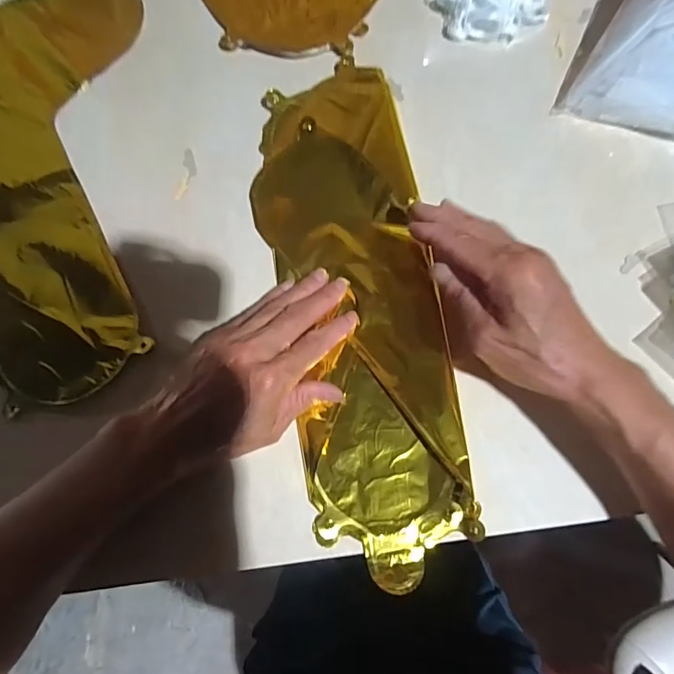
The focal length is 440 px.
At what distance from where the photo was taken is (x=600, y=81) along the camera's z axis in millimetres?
395

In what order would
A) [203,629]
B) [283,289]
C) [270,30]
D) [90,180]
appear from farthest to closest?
[203,629], [270,30], [90,180], [283,289]

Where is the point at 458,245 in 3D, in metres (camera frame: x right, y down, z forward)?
(0.080, -0.058, 0.292)

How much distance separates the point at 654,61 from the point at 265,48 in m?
0.333

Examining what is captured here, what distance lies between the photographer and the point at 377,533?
306mm

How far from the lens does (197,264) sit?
0.374 meters

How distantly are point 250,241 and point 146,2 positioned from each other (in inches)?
10.70

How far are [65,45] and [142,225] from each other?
0.211m

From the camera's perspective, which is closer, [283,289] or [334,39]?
[283,289]

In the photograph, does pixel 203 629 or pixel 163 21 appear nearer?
pixel 163 21

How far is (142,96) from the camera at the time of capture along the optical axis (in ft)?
1.372

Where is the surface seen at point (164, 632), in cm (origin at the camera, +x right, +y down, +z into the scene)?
(-41.7, 71.8, 99.3)

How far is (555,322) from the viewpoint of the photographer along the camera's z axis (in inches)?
10.33

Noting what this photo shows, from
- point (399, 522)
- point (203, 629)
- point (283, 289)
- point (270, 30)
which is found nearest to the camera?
point (399, 522)

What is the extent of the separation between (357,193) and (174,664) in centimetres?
116.0

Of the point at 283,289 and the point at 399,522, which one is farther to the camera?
the point at 283,289

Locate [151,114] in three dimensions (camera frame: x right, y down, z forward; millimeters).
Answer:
(-166, -197, 413)

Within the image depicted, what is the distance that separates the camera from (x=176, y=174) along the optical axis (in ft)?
1.306

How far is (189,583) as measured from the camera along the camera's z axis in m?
1.013

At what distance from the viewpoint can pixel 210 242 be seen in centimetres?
38.0

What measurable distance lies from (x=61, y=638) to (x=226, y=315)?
114.9 centimetres

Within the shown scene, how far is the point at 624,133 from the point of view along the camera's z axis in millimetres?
403

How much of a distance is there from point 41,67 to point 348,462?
0.457m
